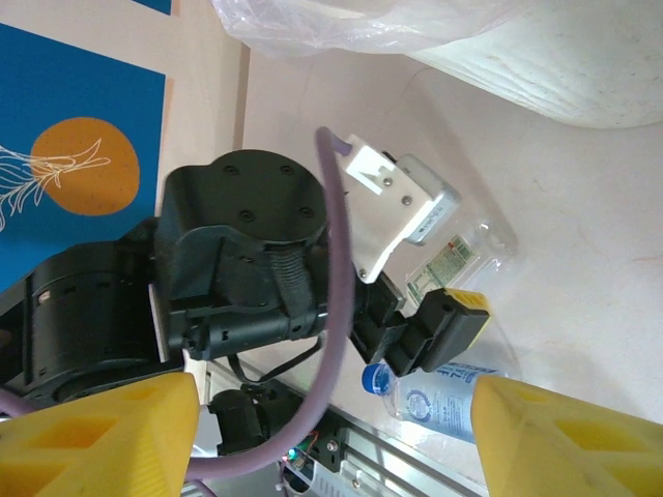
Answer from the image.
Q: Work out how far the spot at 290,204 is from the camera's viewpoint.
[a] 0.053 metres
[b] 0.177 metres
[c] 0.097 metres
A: b
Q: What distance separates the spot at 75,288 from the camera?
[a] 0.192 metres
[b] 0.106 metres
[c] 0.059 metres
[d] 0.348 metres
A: a
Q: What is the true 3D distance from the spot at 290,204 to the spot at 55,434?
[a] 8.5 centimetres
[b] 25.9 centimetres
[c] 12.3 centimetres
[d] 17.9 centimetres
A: c
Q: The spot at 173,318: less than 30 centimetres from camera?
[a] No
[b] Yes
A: b
